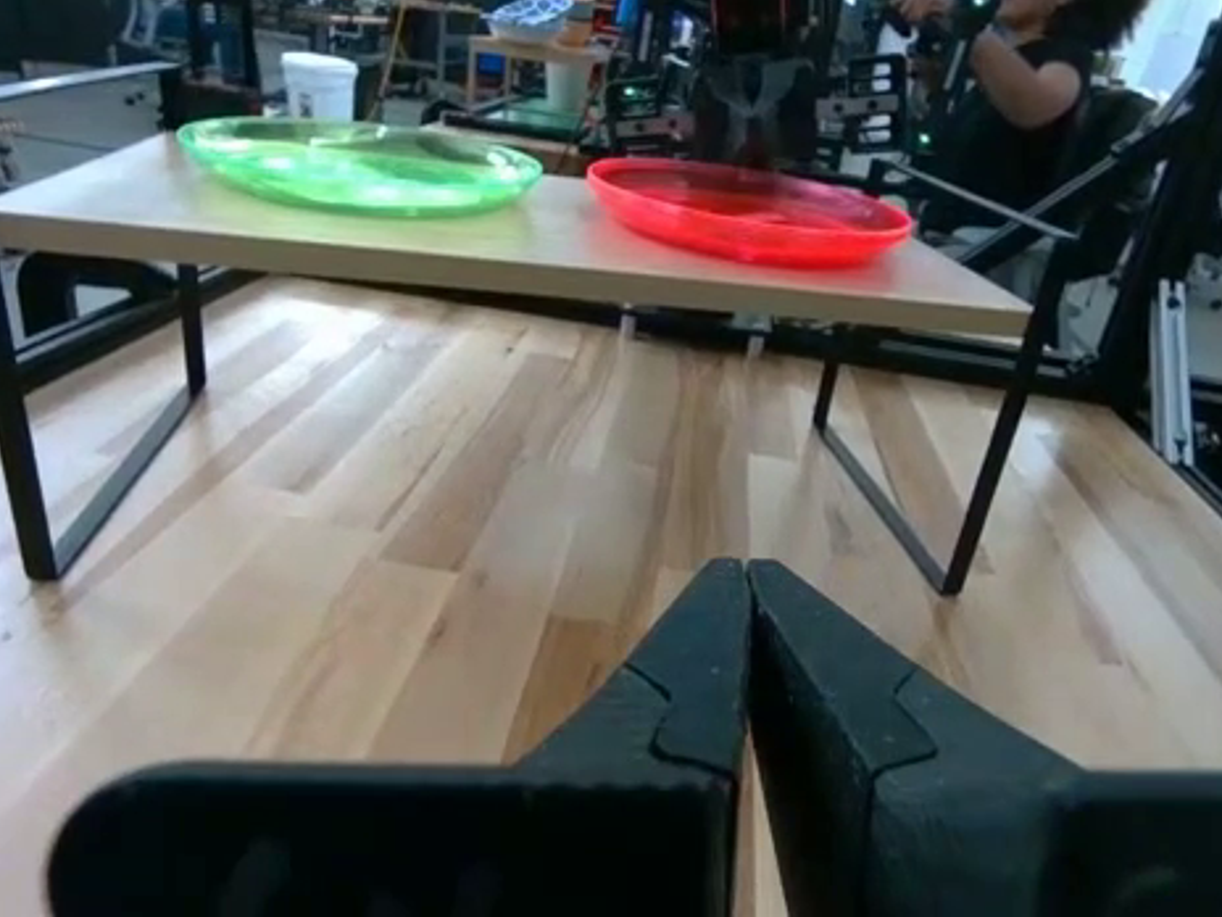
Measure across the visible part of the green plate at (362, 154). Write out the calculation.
True size ≈ 14.0 cm
Edge pixels: (186, 148), (529, 186)
Apparent size = √((529 − 186)² + (186 − 148)²) = 345 px
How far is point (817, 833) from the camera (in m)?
0.072
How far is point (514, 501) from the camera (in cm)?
45.1
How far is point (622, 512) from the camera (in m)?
0.455
